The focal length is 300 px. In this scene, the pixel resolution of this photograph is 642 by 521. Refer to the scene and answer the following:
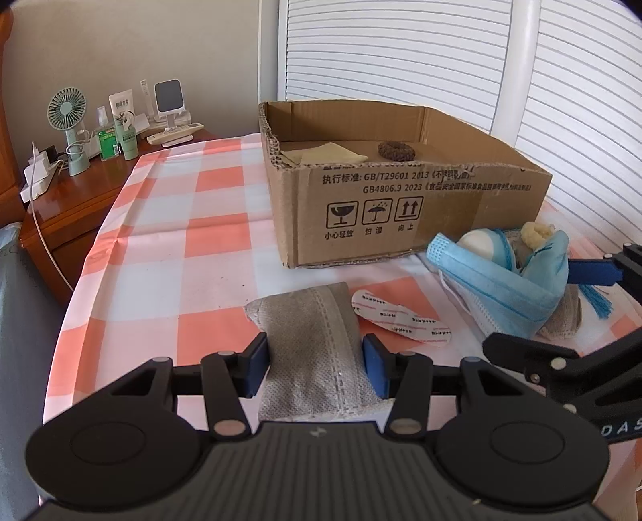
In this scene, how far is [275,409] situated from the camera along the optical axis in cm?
12.7

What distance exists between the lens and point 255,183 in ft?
1.02

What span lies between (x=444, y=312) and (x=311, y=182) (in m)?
0.12

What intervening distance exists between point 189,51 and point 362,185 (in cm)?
87.7

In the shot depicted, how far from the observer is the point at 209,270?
0.689 ft

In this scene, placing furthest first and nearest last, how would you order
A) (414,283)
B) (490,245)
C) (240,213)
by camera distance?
(240,213), (414,283), (490,245)

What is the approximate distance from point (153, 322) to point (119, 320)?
27 millimetres

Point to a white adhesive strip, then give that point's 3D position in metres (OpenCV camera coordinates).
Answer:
(401, 319), at (0.053, 0.031, 0.179)

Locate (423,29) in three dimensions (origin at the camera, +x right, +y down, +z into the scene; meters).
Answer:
(0.220, -0.497, 0.438)

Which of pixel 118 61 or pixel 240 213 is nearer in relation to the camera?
pixel 240 213

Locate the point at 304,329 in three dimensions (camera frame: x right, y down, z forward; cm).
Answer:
(-0.6, 3.0, 14.6)

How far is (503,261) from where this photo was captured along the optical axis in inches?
6.56

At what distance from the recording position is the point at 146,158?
1.252ft

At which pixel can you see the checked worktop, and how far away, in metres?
[161,249], 0.222 metres

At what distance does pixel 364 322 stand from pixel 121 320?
161 mm

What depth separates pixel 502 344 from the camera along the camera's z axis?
121 mm

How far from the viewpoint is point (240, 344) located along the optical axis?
6.57 inches

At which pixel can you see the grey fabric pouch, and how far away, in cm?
[309, 341], 14.3 cm

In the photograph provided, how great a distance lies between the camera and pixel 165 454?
0.155ft

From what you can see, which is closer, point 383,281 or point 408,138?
point 383,281

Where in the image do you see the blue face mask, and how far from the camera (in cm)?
[502, 289], 14.1 cm

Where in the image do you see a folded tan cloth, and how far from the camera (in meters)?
[325,152], 0.328 meters

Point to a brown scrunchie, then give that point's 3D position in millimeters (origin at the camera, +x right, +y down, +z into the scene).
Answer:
(395, 150), at (96, -144, 334)
